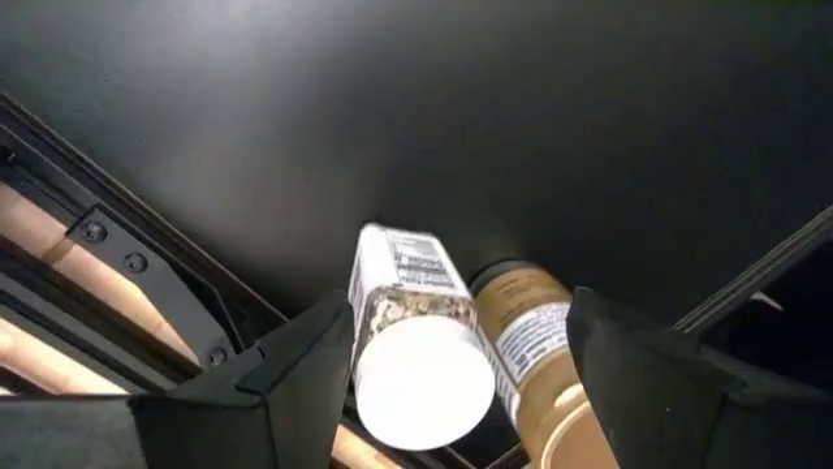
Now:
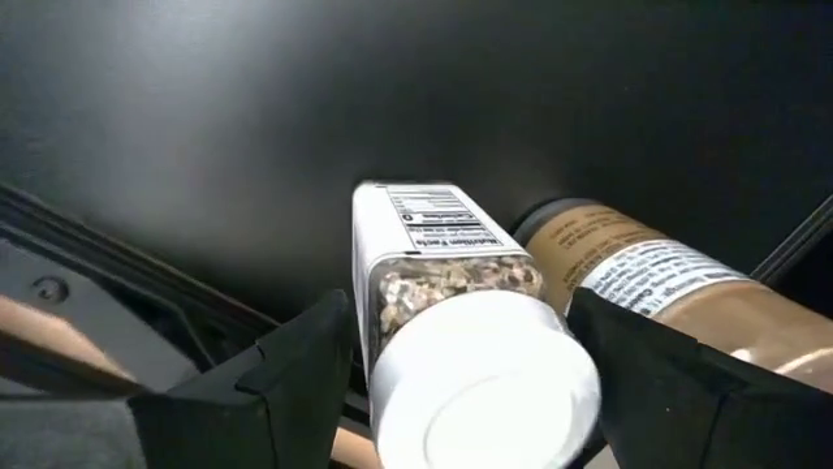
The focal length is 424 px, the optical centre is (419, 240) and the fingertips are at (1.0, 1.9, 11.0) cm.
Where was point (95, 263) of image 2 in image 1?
[167, 248]
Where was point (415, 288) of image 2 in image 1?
[395, 307]
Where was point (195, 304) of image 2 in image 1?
[230, 292]
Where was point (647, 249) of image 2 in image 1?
[558, 308]
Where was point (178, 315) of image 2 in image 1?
[217, 297]
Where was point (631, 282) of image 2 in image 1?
[540, 329]
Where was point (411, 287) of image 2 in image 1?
[393, 306]
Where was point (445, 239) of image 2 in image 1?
[420, 278]
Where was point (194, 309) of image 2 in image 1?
[228, 295]
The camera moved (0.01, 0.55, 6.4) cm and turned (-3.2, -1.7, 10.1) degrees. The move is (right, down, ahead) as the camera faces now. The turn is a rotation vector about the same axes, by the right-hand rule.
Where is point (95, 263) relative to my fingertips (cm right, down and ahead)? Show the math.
In image 1: (167, 248)
Lens distortion: small
Corrected for the turn = (167, 248) rotated by (3.2, 1.7, -10.1) degrees = (187, 267)
Disparity in x = 187 - 95 = 92 px
Pixels from centre = 187 - 419 = -232 px
Depth = (focal length · move right - pixels from centre · move ahead) / disparity = (424 · 0.01 - (-232) · 6.4) / 92 = (4.24 - (-1484.8)) / 92 = 1489.04 / 92 = 16.2 cm
Right of the camera ≈ -12.6 cm
Down from the camera ≈ 0.9 cm
Offset = (right, down, depth) - fingertips = (-12.6, 0.9, 16.2) - (1.0, 1.9, 11.0) = (-13.6, -1.0, 5.2) cm
Between the fingers? no
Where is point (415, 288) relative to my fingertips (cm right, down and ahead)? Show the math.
In image 1: (395, 307)
Lens distortion: small
Corrected for the turn = (395, 307) rotated by (3.2, 1.7, -10.1) degrees = (418, 285)
Disparity in x = 418 - 415 = 3 px, too small to triangulate
Depth by eye ≈ 9.1 cm
Right of the camera = (x - centre x) · depth / focal length = (415 - 419) · 9.1 / 424 = -0.1 cm
Down from the camera = (y - centre y) · depth / focal length = (288 - 240) · 9.1 / 424 = 1.0 cm
Offset = (right, down, depth) - fingertips = (-0.1, 1.0, 9.1) - (1.0, 1.9, 11.0) = (-1.1, -0.9, -1.9) cm
Between the fingers? maybe
